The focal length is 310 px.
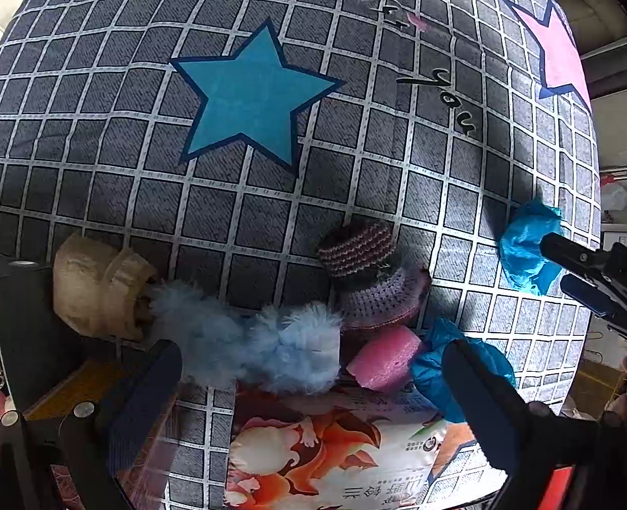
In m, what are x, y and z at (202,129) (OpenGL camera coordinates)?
(-0.080, 0.091, -0.203)

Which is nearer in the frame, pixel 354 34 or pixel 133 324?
pixel 133 324

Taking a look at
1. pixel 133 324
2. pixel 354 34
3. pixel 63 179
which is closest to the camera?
pixel 133 324

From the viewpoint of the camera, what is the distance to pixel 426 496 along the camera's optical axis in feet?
0.84

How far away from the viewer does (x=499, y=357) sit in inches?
8.53

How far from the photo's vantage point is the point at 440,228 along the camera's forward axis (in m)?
0.24

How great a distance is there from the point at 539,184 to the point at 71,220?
43.7cm

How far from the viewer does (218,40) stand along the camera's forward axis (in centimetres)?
19.8

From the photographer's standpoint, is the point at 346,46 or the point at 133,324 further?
the point at 346,46

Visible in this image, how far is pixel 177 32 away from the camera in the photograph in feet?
0.61

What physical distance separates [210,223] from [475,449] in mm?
351

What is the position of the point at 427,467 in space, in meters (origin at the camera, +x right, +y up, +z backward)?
(0.086, -0.160, -0.182)

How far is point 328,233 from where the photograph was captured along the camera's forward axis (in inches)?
8.01

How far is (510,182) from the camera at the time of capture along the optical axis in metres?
0.25

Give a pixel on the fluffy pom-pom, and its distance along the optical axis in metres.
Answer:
(268, 349), 0.181 metres

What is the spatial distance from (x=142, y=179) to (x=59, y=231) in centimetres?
8.6

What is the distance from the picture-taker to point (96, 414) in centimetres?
5.9

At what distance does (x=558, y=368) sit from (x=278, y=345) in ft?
1.15
